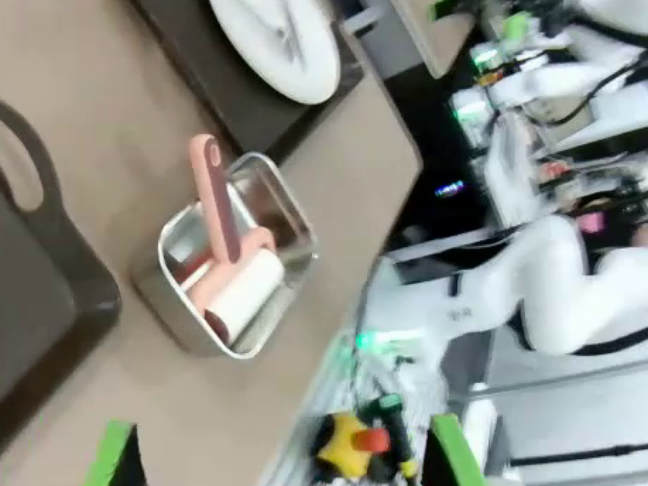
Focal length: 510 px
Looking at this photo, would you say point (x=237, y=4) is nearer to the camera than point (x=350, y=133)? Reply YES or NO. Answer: YES.
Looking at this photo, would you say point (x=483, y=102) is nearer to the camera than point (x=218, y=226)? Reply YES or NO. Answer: NO.
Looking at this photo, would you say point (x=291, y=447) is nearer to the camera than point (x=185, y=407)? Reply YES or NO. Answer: NO.
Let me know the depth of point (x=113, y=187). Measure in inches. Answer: 15.7
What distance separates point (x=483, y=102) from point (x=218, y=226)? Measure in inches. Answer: 64.1
